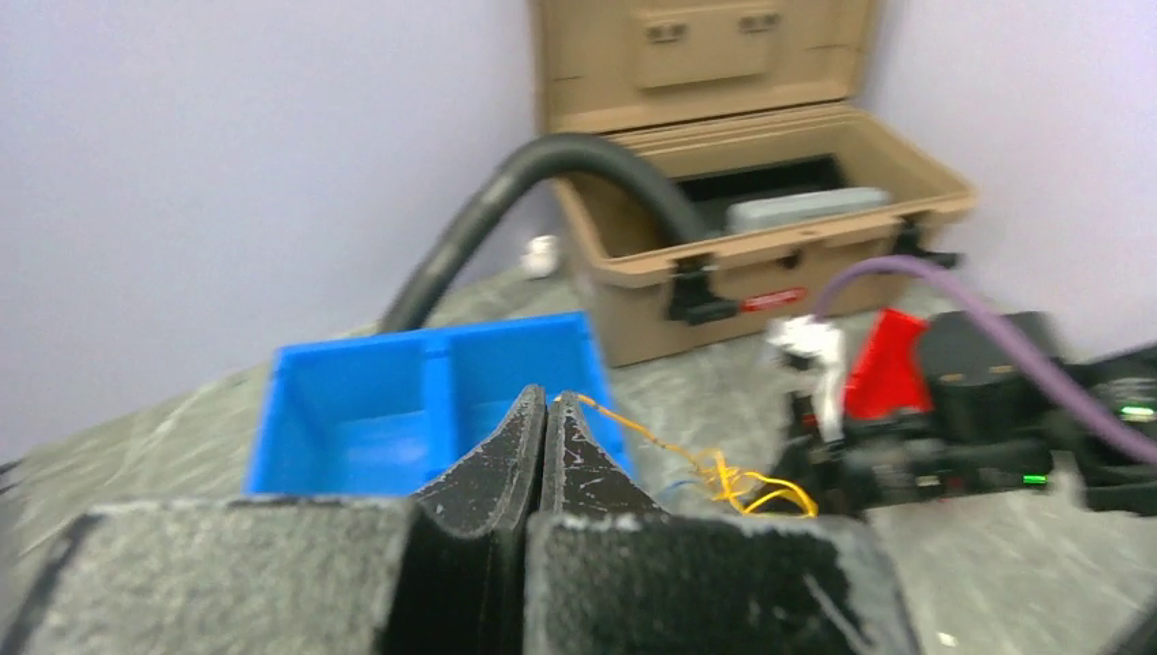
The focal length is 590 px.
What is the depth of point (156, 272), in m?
0.599
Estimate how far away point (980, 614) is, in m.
0.497
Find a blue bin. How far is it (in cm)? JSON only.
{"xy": [384, 403], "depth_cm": 63.0}
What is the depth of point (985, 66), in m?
0.711
